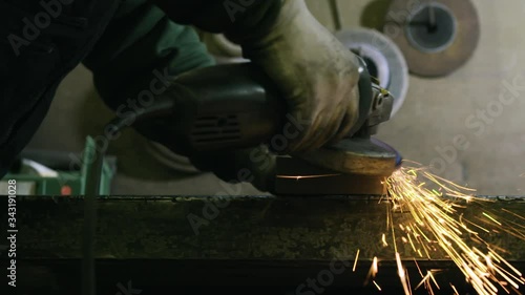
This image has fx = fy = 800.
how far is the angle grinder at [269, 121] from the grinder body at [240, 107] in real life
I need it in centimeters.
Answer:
4.7cm or so.
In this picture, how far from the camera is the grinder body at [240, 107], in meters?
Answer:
The depth is 1.021m.
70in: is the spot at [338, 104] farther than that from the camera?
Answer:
No
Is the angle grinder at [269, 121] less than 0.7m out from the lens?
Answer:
No
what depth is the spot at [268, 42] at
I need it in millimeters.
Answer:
Estimated at 1011mm.
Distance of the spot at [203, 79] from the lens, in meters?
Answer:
It's 1.010m away.
